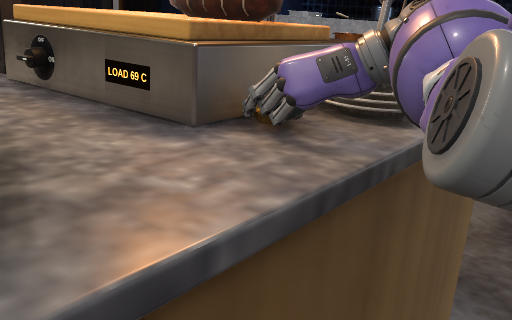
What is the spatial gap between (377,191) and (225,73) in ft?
0.759

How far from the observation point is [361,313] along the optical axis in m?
0.601

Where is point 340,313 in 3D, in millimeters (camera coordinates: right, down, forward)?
(94, 172, 542)

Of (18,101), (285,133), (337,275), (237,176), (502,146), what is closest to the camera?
(502,146)

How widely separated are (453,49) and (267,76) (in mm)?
242

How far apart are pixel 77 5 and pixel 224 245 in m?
7.511

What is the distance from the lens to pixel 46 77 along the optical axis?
2.437 feet

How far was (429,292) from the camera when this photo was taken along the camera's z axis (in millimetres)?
886

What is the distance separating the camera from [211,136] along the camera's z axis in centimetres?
54.8

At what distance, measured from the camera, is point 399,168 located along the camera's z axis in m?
0.554

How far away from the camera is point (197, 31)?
0.572 m

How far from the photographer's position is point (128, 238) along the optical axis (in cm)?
29.4

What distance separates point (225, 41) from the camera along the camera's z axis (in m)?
0.614

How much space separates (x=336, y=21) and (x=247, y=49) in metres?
4.214

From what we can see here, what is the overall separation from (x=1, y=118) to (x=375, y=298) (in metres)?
0.511

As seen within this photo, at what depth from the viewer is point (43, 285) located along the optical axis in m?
0.240

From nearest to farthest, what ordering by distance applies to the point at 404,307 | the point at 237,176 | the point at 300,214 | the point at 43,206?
the point at 43,206 < the point at 300,214 < the point at 237,176 < the point at 404,307

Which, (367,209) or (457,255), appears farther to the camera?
(457,255)

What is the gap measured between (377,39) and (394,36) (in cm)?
6.3

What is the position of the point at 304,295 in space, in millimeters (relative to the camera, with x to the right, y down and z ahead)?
(45, 127, 454)

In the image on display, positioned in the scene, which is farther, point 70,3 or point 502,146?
point 70,3

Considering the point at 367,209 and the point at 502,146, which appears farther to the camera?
the point at 367,209

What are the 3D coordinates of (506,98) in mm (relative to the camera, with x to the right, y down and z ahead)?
(117, -29, 227)
